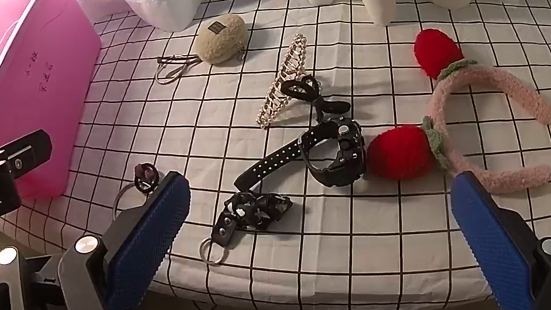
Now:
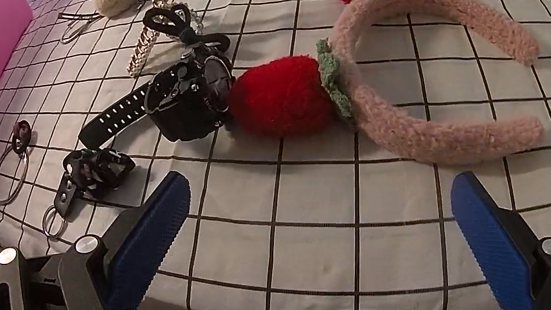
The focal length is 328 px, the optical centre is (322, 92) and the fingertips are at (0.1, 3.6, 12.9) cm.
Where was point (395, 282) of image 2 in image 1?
[470, 261]
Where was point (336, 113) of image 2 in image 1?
[436, 165]
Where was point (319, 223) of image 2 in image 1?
[427, 231]
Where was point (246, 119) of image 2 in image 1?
[384, 171]
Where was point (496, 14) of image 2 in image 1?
[528, 90]
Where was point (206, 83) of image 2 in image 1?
[359, 150]
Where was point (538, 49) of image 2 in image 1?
out of view
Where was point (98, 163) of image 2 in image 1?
[267, 206]
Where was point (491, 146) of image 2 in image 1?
[522, 184]
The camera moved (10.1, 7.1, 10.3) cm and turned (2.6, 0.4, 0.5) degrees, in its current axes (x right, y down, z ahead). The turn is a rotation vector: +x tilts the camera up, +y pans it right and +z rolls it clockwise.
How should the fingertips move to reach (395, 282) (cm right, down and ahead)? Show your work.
Same point in image 1: (470, 261)
Lens distortion: too large to triangulate
Depth ~ 14.7 cm
Right of the camera ~ 3.8 cm
Down from the camera ~ 9.9 cm
From the fingertips = (right, down, depth) - fingertips = (3.8, 9.9, 14.7) - (0.1, 3.6, 12.9) = (3.7, 6.3, 1.8) cm
Between the fingers? no
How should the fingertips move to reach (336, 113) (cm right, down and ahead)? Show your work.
Same point in image 1: (436, 165)
Lens distortion: too large to triangulate
Depth ~ 20.9 cm
Right of the camera = (x - centre x) * depth / focal length = (336 - 322) * 20.9 / 328 = 0.9 cm
Down from the camera = (y - centre y) * depth / focal length = (113 - 92) * 20.9 / 328 = 1.3 cm
From the fingertips = (right, down, depth) - fingertips = (0.9, 1.3, 20.9) - (0.1, 3.6, 12.9) = (0.8, -2.3, 8.0) cm
Between the fingers? no
